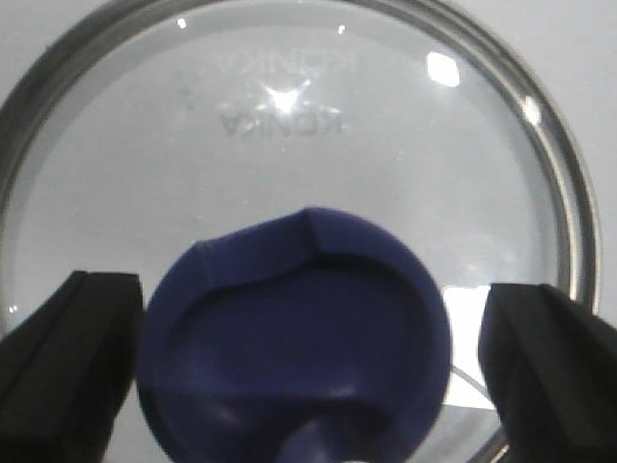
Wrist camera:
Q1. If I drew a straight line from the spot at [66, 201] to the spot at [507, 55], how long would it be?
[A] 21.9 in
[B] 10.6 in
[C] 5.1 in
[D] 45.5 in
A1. C

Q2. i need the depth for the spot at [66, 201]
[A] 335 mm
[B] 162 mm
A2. B

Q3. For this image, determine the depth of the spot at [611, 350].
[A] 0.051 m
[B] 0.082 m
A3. B

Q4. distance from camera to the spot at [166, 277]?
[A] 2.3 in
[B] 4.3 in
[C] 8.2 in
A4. B

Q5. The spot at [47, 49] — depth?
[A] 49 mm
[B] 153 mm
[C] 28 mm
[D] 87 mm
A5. B

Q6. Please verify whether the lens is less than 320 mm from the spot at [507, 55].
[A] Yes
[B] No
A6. A

